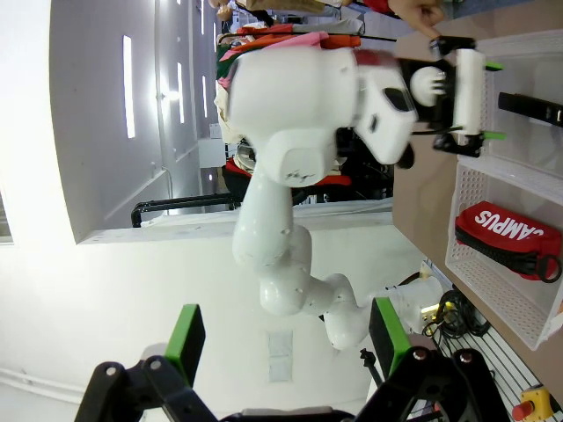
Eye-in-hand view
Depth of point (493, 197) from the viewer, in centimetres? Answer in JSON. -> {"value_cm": 50.6}
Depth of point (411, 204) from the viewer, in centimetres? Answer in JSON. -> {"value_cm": 86.8}
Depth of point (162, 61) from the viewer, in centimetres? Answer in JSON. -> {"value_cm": 358.6}
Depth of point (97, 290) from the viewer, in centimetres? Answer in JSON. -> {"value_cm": 179.2}
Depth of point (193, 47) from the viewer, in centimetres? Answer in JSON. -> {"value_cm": 507.0}
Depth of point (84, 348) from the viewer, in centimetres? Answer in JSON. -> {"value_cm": 194.6}
